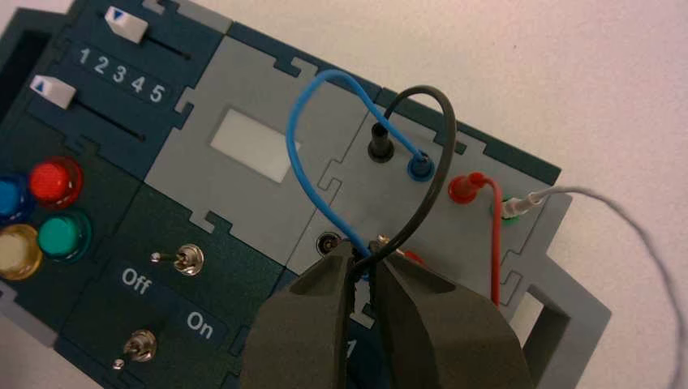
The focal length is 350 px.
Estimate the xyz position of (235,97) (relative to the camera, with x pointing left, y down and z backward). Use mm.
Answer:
(62, -55, -200)

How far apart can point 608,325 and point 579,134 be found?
135 millimetres

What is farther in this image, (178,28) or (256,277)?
(178,28)

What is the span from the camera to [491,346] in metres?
0.069

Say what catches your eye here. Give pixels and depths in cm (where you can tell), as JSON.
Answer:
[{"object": "far-row blue socket", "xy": [420, 168], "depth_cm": 17.3}, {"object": "blue wire", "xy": [291, 143]}, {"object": "black lead", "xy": [450, 137]}]

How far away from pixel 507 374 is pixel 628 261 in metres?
0.236

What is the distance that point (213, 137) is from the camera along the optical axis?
199 mm

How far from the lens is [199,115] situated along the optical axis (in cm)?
20.2

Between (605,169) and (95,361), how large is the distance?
35.2 centimetres

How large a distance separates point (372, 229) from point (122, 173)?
15.3cm

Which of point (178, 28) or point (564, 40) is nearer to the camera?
point (178, 28)

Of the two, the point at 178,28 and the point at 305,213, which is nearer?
the point at 305,213

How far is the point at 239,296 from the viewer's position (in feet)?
0.608

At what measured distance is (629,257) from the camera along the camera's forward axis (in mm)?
237

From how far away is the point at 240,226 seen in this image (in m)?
0.190

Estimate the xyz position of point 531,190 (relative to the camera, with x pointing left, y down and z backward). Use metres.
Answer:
(-0.093, -0.001, -0.171)

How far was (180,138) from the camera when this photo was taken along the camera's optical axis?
0.202 meters

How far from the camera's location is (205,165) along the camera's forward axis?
0.197 metres
